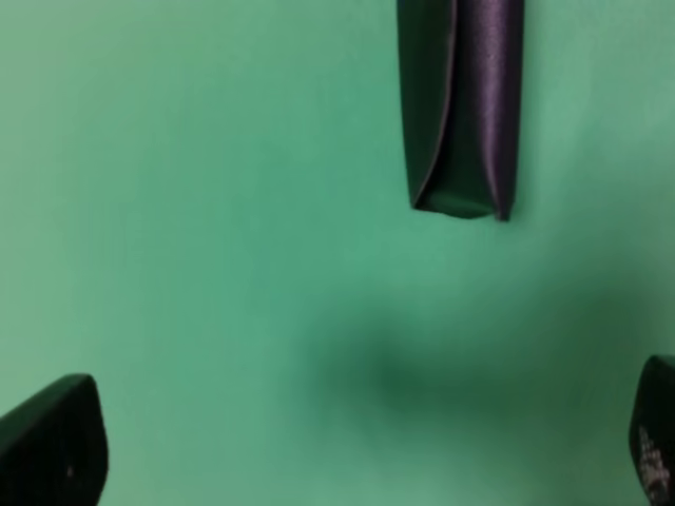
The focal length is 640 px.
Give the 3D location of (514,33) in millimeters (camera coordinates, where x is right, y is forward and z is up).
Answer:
(71, 259, 87)

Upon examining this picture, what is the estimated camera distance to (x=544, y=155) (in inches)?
11.52

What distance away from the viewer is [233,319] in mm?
295

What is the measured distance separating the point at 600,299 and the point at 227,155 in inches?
7.29

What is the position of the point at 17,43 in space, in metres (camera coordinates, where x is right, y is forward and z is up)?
(-0.133, 0.271, 0.086)

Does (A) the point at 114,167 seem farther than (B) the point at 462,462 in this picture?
No

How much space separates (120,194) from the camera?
0.283 m

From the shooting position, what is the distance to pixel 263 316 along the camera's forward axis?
0.969 ft

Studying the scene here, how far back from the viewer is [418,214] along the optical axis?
29.3 centimetres

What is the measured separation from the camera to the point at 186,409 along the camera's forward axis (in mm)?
299

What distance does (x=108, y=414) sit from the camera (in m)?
0.297

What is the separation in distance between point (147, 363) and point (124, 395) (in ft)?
0.060

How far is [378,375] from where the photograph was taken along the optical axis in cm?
30.3

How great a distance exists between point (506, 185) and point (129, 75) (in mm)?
167

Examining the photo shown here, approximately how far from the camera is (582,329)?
0.305m

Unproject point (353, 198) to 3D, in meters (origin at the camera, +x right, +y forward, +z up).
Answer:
(0.008, 0.290, 0.023)

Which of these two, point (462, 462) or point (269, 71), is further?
point (462, 462)

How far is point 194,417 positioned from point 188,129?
0.132 meters

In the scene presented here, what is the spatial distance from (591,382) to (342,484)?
129 mm

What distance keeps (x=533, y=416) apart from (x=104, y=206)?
0.221 metres
